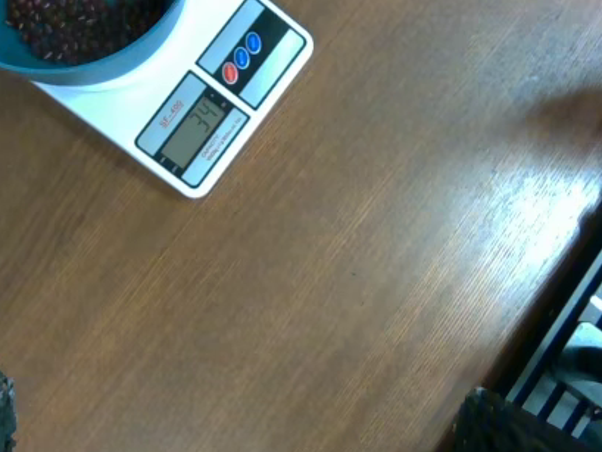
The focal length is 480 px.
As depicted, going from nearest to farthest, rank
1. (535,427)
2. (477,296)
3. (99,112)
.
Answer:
(535,427) < (99,112) < (477,296)

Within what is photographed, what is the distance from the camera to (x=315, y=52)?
38.2cm

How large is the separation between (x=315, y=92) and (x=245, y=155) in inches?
2.94

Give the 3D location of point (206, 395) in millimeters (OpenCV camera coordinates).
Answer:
(-69, 123, 338)

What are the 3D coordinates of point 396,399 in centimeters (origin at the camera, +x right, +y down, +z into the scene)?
(7.0, 12.9, 36.1)

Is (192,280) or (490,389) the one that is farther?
(490,389)

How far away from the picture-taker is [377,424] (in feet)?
1.169

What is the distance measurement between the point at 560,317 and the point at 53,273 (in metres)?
0.372

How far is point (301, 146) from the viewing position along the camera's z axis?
0.371 m

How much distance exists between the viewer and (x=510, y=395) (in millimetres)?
357

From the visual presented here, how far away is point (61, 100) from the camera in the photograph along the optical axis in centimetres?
32.6

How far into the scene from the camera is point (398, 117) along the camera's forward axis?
15.22 inches

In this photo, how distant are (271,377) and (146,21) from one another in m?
0.266

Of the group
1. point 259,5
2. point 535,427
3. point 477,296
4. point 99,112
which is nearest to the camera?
point 535,427

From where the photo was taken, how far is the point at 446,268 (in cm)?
37.9

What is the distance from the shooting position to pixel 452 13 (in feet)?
1.326

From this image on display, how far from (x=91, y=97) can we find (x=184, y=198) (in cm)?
9.6

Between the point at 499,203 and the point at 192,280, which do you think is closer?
the point at 192,280

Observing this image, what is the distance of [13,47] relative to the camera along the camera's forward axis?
0.301 metres

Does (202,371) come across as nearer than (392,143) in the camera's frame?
Yes

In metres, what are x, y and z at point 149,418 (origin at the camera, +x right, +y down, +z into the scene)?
(-0.109, 0.139, 0.330)

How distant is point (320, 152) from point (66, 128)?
0.193 metres

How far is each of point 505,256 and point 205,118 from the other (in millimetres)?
251
